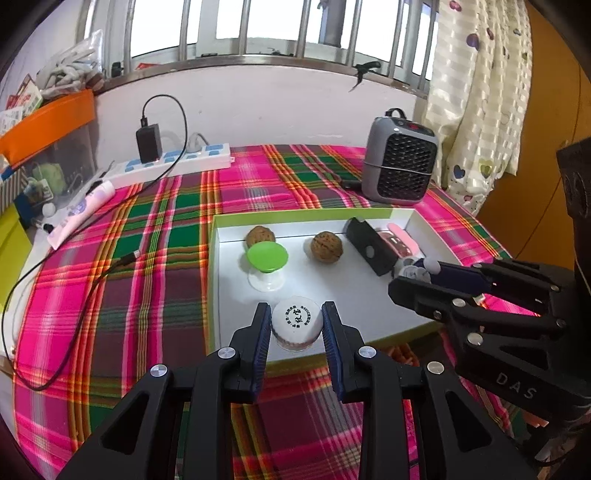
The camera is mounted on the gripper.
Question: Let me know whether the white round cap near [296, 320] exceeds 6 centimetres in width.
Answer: No

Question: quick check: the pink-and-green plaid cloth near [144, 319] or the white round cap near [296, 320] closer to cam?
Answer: The white round cap

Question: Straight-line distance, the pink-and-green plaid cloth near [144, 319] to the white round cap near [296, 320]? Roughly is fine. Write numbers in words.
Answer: Fourteen centimetres

